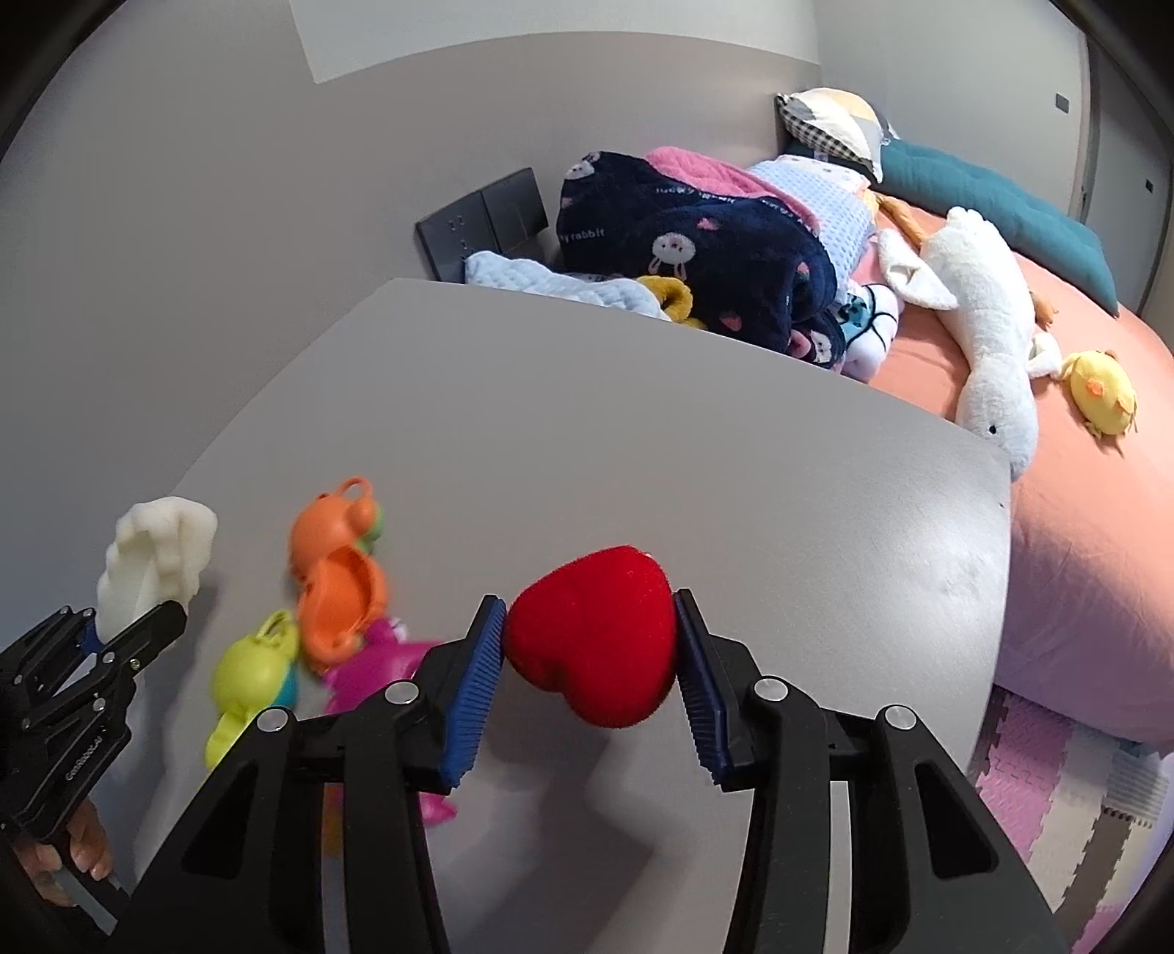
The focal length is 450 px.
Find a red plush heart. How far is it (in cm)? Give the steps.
Location: (593, 630)
Opposite edges: (560, 692), (652, 558)
Apparent size = sqrt((652 - 560)^2 + (692 - 558)^2) = 163 px
Real size ≈ 4.0 cm
Distance from the camera = focal length * real size / apparent size = 450 * 4.0 / 163 = 11.0 cm
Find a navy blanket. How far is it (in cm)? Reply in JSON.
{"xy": [756, 269], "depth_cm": 33.9}
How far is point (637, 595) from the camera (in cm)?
10.4
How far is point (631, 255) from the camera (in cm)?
39.6
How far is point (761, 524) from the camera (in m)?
0.163
